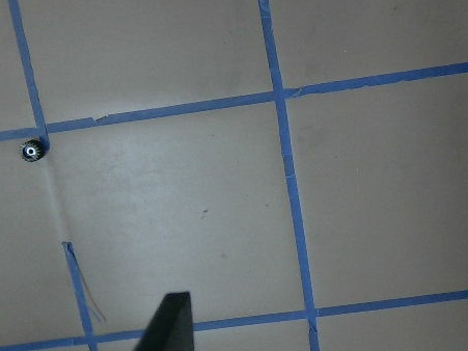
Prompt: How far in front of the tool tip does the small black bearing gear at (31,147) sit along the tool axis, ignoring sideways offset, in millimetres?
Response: The small black bearing gear at (31,147) is 329 millimetres ahead.

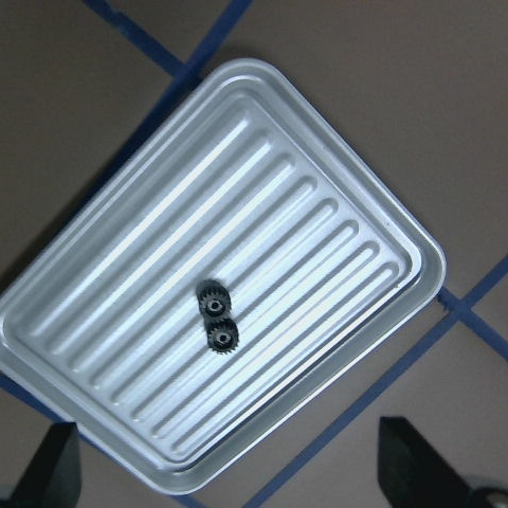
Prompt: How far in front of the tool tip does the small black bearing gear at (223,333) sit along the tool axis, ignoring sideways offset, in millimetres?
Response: The small black bearing gear at (223,333) is 165 millimetres ahead.

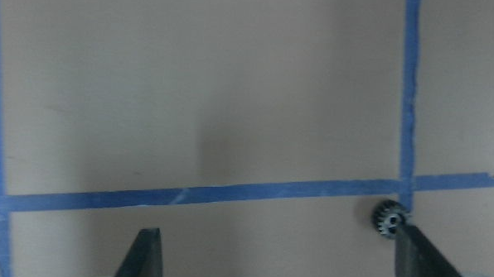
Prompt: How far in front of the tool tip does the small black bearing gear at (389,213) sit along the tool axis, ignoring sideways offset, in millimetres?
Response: The small black bearing gear at (389,213) is 73 millimetres ahead.

